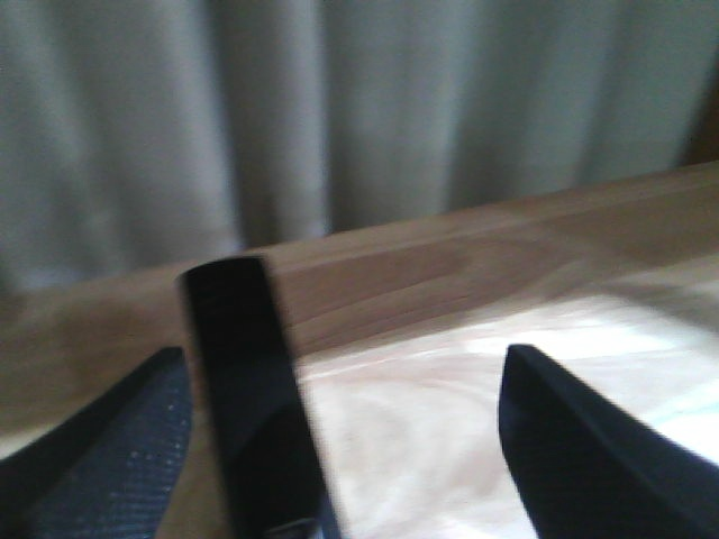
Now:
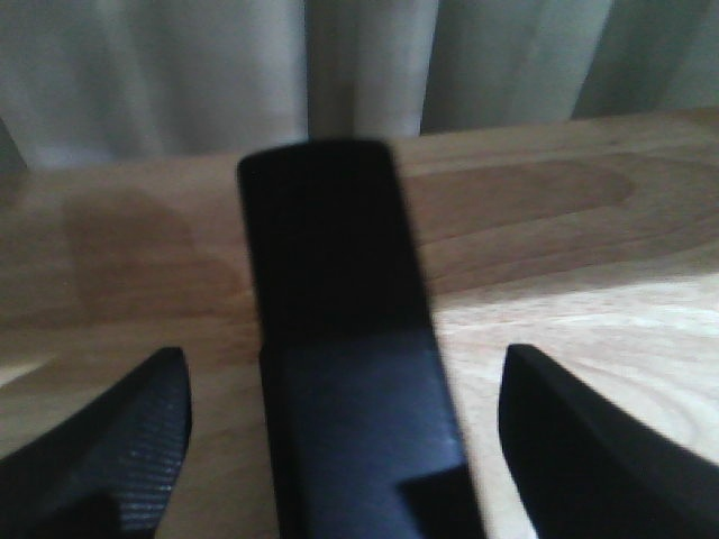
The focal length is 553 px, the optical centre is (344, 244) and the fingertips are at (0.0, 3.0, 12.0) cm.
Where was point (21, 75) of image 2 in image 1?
[12, 218]
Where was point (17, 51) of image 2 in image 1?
[9, 201]
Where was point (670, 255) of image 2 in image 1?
[488, 304]
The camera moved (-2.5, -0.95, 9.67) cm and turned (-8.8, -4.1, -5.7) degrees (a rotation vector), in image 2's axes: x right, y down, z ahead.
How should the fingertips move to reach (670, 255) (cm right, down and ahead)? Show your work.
In image 1: (488, 304)
Lens distortion: small
With the camera's turn undone = (488, 304) rotated by (8.8, 4.1, 5.7) degrees = (527, 235)
Disparity in x = 527 − 670 = -143 px
Pixels from centre = 527 − 344 = 183 px
Depth = (focal length × move right − pixels from centre × move ahead) ÷ disparity = (553 × (-2.5) − 183 × 9.67) ÷ (-143) = (-1382.5 − 1769.61) ÷ (-143) = -3152.11 ÷ (-143) = 22.0 cm
Right of the camera ≈ 12.8 cm
Down from the camera ≈ 0.4 cm
Offset = (right, down, depth) − fingertips = (12.8, 0.4, 22.0) − (0.0, 3.0, 12.0) = (12.8, -2.6, 10.0) cm
Is that point where the fingertips would close? no
